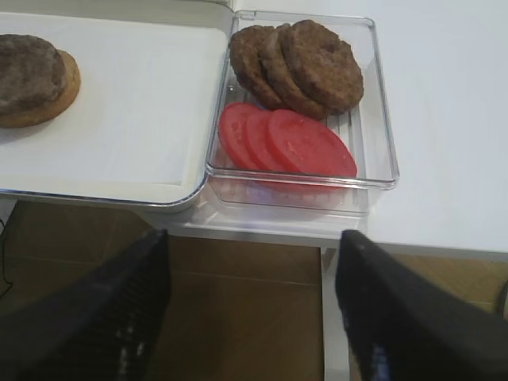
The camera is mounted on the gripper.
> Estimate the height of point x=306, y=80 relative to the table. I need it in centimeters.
5.1
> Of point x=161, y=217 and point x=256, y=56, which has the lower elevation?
point x=161, y=217
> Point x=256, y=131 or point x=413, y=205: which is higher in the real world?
point x=256, y=131
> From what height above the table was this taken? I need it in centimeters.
26.5
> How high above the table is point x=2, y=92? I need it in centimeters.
3.3
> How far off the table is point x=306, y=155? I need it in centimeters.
3.3
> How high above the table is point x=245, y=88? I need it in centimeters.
3.7
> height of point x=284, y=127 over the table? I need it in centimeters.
3.6
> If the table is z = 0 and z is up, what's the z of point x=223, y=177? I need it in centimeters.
4.3
